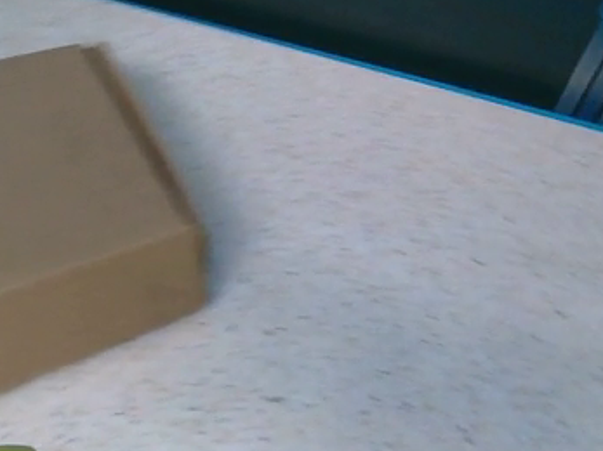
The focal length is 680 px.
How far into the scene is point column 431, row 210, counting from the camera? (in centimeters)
44.2 cm
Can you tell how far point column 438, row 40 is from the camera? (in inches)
20.5 in
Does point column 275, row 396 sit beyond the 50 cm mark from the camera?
no
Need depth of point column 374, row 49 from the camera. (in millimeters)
538 mm
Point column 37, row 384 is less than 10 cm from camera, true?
no
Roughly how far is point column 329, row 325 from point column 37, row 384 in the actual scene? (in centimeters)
15.1 cm
